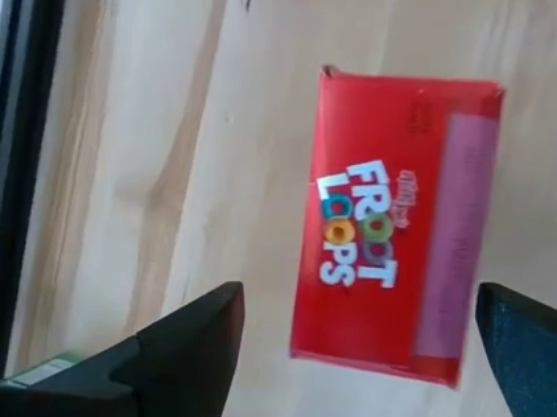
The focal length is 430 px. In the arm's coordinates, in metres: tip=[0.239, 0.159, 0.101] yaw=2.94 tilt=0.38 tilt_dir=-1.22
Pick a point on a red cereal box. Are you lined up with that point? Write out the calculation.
Red cereal box: pixel (393, 226)
Spot straight below the gripper: (367, 303)
Offset right in the picture ≈ 0.007 m
Offset up in the picture ≈ 0.020 m
Picture right, in the arm's axes = (cos(yaw), sin(yaw)) = (cos(2.94), sin(2.94)) = (-0.980, 0.200)
Picture up, in the arm's axes = (-sin(yaw), cos(yaw)) = (-0.200, -0.980)
Move = offset right × picture right + offset up × picture up = 0.007 × (-0.980, 0.200) + 0.020 × (-0.200, -0.980) = (-0.011, -0.018) m
Target = tip + move = (0.239, 0.159) + (-0.011, -0.018) = (0.228, 0.141) m
Length of the move = √((-0.011)² + (-0.018)²) = 0.021 m
Lined up (within 0.02 m)? 0.021 ≥ 0.02, so no
